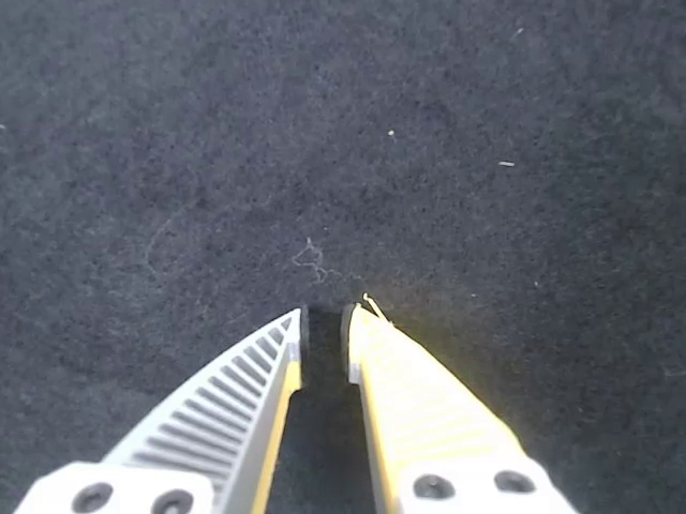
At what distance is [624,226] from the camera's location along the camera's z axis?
12.1 centimetres

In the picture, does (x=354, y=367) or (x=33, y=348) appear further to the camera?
(x=33, y=348)

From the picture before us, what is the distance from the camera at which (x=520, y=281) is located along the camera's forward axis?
123 mm

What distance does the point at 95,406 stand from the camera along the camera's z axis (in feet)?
0.433

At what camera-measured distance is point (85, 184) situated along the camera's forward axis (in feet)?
0.403

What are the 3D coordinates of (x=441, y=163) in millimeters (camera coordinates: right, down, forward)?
(24, -24, 119)

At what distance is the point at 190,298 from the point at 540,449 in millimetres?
101

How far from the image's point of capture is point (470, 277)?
12.3 centimetres

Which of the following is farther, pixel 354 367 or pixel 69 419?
pixel 69 419

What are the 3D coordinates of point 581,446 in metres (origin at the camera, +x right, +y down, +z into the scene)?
(0.064, 0.050, 0.130)

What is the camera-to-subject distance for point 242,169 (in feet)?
0.397

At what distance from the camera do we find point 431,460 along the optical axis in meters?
0.077

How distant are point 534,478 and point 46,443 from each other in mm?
128

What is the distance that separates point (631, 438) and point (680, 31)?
10.3 cm

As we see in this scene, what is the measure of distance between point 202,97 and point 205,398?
0.071m

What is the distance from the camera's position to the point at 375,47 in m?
0.116

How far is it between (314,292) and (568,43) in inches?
3.36

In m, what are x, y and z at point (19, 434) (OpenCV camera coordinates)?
(-0.089, 0.049, 0.134)

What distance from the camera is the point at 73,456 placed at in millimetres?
134

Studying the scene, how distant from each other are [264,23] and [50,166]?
0.064 m
